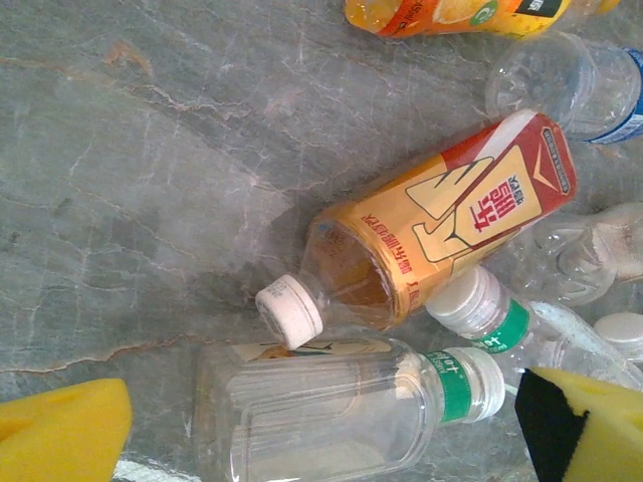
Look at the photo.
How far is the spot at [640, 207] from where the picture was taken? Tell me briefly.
The camera is 29.2 cm from the spot at [640, 207].
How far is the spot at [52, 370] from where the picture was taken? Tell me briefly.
The camera is 16.6 cm from the spot at [52, 370].
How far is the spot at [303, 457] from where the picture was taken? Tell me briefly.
The camera is 15.4 cm from the spot at [303, 457].
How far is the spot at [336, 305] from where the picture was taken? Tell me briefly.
The camera is 18.0 cm from the spot at [336, 305].
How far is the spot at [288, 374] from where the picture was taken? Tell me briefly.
The camera is 15.5 cm from the spot at [288, 374].
